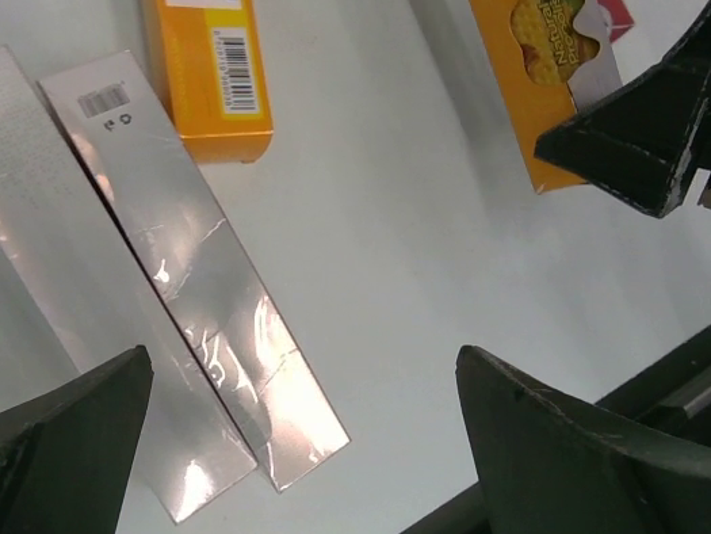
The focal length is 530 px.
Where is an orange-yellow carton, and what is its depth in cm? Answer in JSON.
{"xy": [210, 63], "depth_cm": 24.9}
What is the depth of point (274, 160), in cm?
29.8
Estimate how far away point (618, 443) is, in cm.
8.0
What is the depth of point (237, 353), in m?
0.22
